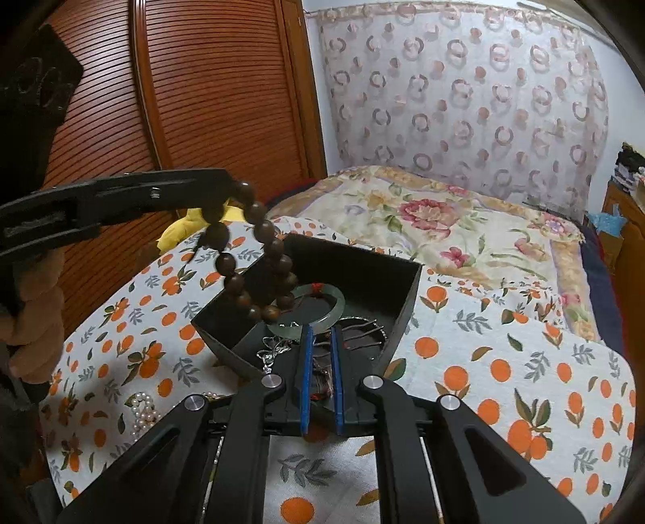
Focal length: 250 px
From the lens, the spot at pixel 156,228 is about 73.3 cm away.
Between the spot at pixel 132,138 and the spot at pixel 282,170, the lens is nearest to the spot at pixel 132,138.
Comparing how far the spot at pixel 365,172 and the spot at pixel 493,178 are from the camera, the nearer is the spot at pixel 365,172.
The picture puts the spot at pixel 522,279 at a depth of 56.6 cm.
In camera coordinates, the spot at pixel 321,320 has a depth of 19.0 cm.
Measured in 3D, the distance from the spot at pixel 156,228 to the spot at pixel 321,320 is 82.0 cm.
